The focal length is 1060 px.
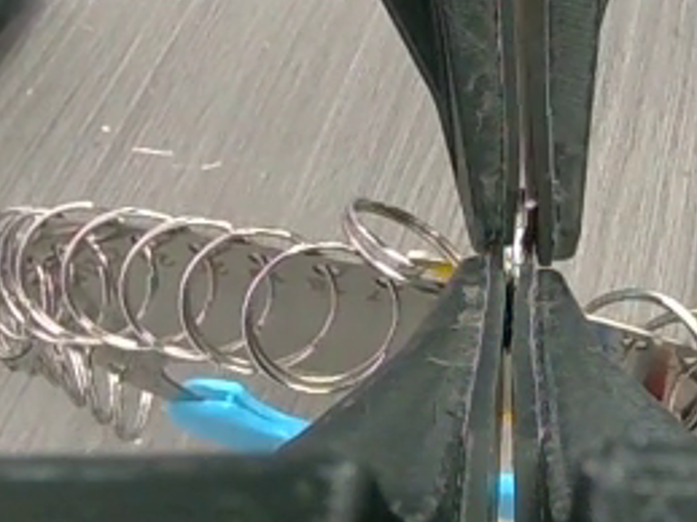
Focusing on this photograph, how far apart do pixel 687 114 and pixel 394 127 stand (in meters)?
0.133

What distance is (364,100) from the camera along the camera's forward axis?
18.59 inches

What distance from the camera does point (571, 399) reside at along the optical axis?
9.3 centimetres

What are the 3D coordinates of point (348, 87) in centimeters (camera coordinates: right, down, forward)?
(0.1, -7.9, 47.7)

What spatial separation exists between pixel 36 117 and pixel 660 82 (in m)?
0.277

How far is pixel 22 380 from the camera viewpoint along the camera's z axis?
0.408 metres

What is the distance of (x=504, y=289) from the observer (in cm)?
13.0

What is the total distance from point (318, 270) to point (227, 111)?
0.326 meters

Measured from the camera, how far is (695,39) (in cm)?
48.3

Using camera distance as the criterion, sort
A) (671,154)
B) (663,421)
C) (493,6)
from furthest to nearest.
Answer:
(671,154) → (493,6) → (663,421)

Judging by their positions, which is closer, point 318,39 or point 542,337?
point 542,337

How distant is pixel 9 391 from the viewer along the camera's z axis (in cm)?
40.7

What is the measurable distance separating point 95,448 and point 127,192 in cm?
11.0

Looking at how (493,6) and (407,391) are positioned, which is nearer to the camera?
(407,391)

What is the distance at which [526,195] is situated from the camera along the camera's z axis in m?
0.146

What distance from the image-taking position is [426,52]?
165mm

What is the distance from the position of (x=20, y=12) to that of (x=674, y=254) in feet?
1.049

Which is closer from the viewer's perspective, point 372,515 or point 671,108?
point 372,515

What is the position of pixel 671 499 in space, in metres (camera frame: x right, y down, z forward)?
(0.010, 0.008, 0.034)

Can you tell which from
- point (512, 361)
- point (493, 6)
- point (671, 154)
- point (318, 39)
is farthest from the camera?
point (318, 39)

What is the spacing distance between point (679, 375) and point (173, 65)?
0.374m

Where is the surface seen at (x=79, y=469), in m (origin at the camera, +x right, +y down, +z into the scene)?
(-0.009, 0.007, 0.038)

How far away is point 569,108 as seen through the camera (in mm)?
139
